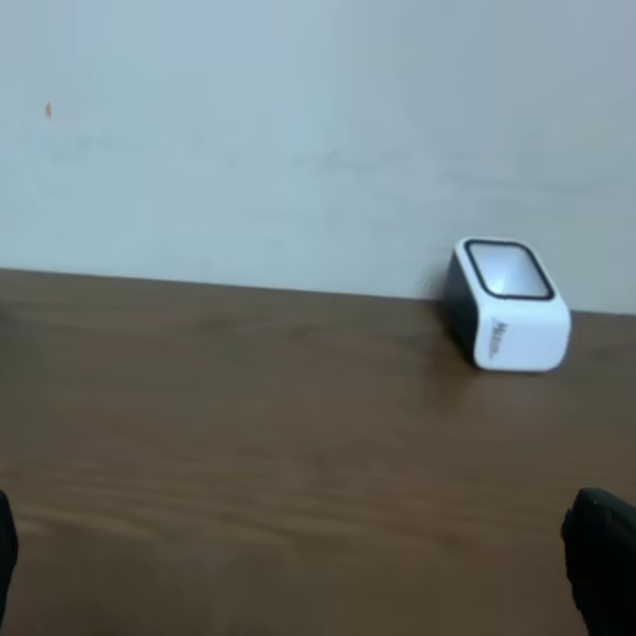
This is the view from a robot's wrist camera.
Operator: How far must I translate sideways so my jaws align with the white box-shaped barcode scanner at pixel (506, 308) (inches)?
Robot: My estimate is 7.5 inches right.
Operator: Give the depth of the white box-shaped barcode scanner at pixel (506, 308) relative to the camera. I need it in inches.
Robot: About 19.4 inches.
